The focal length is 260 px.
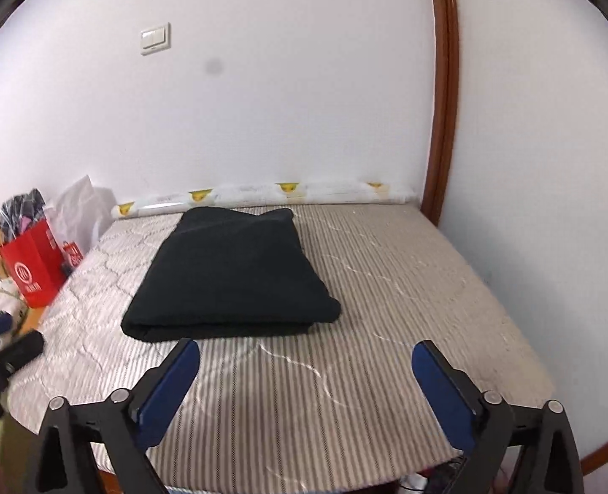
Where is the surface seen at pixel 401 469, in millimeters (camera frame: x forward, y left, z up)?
(175, -98, -220)

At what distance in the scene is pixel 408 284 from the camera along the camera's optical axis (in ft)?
1.38

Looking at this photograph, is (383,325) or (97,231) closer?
(383,325)

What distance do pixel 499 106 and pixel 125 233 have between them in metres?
1.00

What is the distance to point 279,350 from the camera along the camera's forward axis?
0.31 m

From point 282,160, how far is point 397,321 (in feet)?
1.70

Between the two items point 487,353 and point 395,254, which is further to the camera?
point 395,254

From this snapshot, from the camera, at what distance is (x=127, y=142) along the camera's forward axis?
1.912 ft

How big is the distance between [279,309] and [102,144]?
0.75 metres

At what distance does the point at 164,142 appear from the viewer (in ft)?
2.00

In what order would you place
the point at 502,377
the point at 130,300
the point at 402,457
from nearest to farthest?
the point at 402,457
the point at 502,377
the point at 130,300

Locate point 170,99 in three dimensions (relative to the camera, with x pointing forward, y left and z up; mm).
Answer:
(547, 353, 402)

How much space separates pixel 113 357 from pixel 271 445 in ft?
0.84

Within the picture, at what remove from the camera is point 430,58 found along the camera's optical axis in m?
0.54

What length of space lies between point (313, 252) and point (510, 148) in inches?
20.43

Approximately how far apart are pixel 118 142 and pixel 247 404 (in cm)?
76.2

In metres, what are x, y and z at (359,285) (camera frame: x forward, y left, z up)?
(0.419, -0.091, -0.063)

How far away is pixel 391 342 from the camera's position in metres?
0.32

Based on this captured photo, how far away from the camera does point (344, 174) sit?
72.4cm

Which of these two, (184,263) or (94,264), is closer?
(184,263)

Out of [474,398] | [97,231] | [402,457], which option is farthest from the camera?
[97,231]

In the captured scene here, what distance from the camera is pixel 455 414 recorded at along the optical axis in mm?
64

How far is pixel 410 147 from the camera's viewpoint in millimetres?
694
